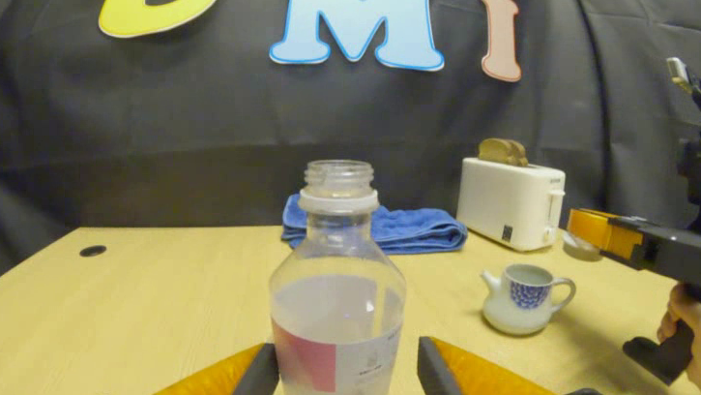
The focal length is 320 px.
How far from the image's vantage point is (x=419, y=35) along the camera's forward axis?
1.892 ft

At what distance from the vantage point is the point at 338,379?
0.118 m

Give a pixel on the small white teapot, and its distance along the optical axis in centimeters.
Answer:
[522, 300], 27.4 centimeters

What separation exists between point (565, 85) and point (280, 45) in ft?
2.552

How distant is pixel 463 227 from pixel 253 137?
43.3cm

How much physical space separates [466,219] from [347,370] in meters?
0.600

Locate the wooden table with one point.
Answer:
[131,312]

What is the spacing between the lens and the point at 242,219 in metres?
0.594

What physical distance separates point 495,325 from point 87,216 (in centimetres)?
79.3

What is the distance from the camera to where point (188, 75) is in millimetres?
497

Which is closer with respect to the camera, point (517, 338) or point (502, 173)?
point (517, 338)

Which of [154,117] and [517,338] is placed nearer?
[517,338]

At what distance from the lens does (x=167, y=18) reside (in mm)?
453

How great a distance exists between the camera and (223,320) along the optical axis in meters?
0.316

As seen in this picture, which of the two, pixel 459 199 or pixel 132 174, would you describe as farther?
pixel 459 199

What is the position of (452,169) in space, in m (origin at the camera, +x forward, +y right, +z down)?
(0.657, 0.225, -0.071)

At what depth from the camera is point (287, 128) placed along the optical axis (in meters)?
0.564

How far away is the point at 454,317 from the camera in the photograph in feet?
1.094

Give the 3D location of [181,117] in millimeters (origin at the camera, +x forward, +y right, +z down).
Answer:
(512, -322, -178)
